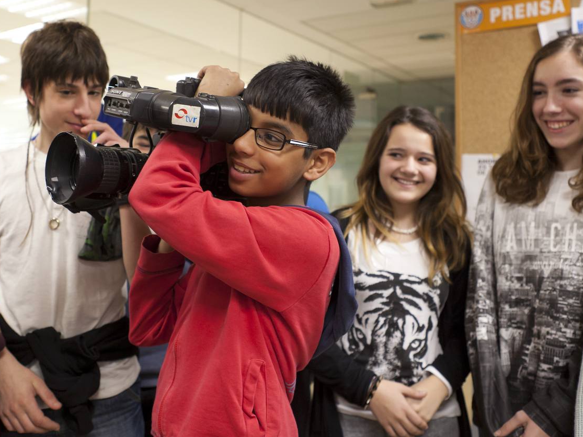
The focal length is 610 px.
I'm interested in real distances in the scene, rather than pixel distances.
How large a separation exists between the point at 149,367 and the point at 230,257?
2.83 ft

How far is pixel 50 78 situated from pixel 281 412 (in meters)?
0.91

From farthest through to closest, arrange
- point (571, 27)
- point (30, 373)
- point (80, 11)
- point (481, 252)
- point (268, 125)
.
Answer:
1. point (80, 11)
2. point (571, 27)
3. point (481, 252)
4. point (30, 373)
5. point (268, 125)

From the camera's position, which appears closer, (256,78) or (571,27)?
(256,78)

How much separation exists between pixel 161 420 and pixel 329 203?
4.42 metres

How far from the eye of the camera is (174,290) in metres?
1.22

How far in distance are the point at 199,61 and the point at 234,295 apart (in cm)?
345

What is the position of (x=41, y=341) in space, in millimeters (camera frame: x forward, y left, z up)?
(1317, 548, -270)

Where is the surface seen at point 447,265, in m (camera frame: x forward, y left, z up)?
(1.65, -0.41, -0.12)

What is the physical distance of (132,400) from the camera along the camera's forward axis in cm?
144

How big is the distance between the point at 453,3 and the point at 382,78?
1868mm

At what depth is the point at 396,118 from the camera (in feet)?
5.85

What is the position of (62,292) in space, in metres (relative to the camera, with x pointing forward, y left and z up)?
(1.36, 0.52, -0.17)

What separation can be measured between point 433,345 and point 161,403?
2.75 ft

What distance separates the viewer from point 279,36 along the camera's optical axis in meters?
4.87

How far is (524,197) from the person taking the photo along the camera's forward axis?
1.56m

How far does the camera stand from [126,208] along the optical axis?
1.25 metres

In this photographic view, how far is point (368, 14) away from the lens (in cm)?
464

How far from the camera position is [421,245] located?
5.53 ft

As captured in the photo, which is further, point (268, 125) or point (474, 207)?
point (474, 207)

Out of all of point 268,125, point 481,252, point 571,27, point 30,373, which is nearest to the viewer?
point 268,125

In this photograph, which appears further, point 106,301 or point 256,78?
point 106,301

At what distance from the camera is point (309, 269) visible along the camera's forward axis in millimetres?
1007
